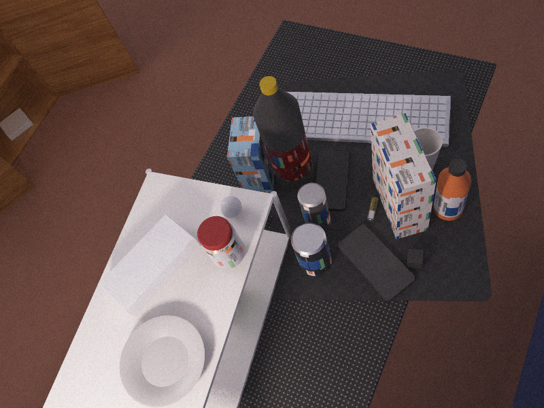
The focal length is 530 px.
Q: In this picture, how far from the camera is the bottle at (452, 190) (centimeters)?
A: 96.8 centimeters
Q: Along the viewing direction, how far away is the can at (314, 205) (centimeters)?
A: 99.7 centimeters
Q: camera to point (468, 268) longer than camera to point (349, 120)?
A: no
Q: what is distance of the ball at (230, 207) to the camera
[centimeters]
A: 91.4 centimeters
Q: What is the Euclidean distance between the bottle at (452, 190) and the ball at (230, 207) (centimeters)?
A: 40.7 centimeters
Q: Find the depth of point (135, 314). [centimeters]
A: 89.1 centimeters
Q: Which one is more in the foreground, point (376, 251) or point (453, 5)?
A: point (376, 251)
